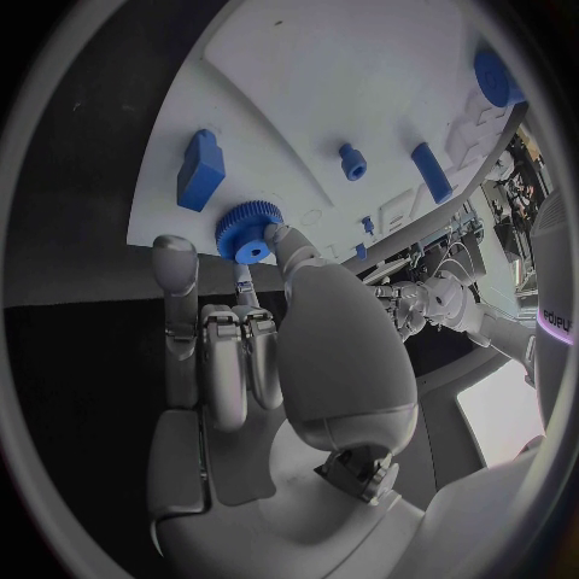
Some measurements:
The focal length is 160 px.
From where this photo was taken, how far away is the gear @ <247, 233> in metres? Just the number. Answer: 0.113
Guess how far the spot at pixel <298, 211> is from the lens. [metres] Just the number. Answer: 0.139
By how much does the camera's distance to the spot at pixel <413, 343> exceed its distance to the spot at pixel <341, 211> in metres? Just the number. Answer: 2.037
Give me the depth of the blue block @ <199, 169>. [metres] Just the number. Answer: 0.047
So how far away from us is the spot at pixel <367, 209> in this picture in metres? Just the number. Answer: 0.176
What's the z-distance of the spot at pixel <227, 239> from the camera in metres? Just the number. Answer: 0.114
Could you estimate how far the spot at pixel <384, 246> is from the camera in metres? Just the number. Answer: 0.413
From this vantage point, how far off is the spot at pixel <357, 244> in metres? Just the number. Answer: 0.295
